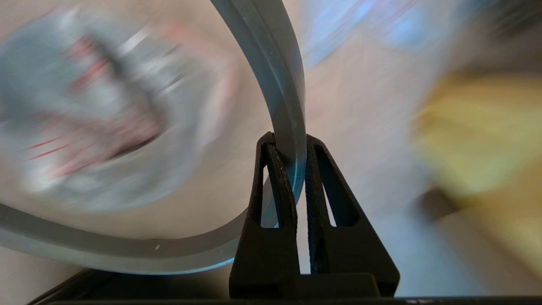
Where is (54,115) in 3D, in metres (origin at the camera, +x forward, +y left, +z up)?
(0.371, 0.301, 0.050)

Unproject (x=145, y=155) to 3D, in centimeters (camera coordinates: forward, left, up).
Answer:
(39.9, 18.8, -0.5)

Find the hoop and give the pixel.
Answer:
(275,63)

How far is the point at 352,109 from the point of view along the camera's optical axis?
23.07 inches

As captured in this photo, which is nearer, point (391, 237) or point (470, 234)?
point (470, 234)

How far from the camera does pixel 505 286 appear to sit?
406 millimetres

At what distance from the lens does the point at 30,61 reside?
32.3cm

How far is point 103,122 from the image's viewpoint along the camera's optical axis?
1.312 feet

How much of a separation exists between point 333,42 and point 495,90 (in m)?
0.26

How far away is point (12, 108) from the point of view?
34.1 centimetres

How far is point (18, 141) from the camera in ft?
1.15

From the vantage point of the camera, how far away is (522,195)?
410 millimetres

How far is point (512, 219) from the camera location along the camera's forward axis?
43.4 centimetres

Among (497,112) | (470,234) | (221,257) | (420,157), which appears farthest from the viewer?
(420,157)

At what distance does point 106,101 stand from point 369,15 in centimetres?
48.4

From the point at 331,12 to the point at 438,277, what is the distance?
0.72m

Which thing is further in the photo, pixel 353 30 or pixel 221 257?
pixel 353 30

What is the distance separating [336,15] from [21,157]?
1.642 feet
